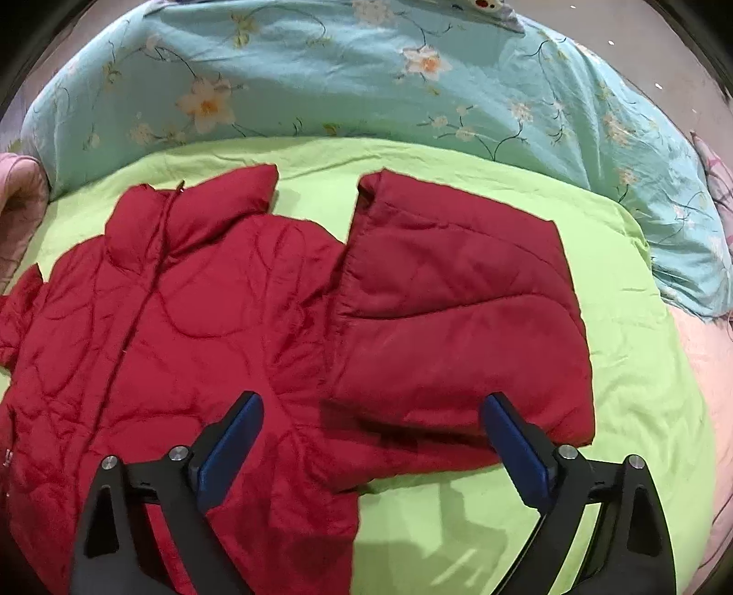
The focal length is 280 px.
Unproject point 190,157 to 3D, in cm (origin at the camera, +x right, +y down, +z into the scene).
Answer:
(-28.9, -24.8, 33.2)

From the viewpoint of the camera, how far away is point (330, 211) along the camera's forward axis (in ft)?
0.993

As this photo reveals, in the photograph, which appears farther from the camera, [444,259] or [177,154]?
[177,154]

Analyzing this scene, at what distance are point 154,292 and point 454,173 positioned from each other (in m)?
0.397

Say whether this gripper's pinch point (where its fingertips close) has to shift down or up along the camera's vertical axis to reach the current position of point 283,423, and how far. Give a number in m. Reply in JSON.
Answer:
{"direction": "down", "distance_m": 0.023}

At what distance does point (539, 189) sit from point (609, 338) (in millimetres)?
265

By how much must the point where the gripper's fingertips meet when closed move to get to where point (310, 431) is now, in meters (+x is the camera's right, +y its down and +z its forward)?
(-0.033, 0.026, 0.007)

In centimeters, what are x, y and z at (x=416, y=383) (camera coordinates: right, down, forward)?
(1.9, 3.0, 11.4)

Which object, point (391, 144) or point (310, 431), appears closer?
point (310, 431)

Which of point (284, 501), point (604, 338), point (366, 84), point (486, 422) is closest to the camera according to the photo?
point (486, 422)

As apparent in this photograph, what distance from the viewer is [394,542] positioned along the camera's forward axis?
124 millimetres

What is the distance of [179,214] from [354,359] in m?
0.274

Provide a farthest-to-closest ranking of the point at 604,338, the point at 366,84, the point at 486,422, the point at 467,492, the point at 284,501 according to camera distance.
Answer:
the point at 366,84 > the point at 604,338 > the point at 467,492 > the point at 284,501 > the point at 486,422

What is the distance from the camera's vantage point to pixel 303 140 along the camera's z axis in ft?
1.148

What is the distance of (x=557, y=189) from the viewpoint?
36.6 centimetres

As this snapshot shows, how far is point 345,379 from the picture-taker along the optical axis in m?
0.112

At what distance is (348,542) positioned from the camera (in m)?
0.114

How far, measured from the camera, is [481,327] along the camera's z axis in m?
0.124

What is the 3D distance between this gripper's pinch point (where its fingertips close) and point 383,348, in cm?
2.6

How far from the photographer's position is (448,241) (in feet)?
0.417

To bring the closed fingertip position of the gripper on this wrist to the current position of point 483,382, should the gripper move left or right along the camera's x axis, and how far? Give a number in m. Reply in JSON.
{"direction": "right", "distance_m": 0.049}

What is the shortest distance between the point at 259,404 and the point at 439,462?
0.098 meters

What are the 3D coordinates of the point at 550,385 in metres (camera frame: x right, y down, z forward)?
(0.093, 0.037, 0.122)

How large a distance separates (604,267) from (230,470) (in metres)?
0.434

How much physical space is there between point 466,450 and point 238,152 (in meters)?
0.458

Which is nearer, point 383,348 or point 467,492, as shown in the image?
point 383,348

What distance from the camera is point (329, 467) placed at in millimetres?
128
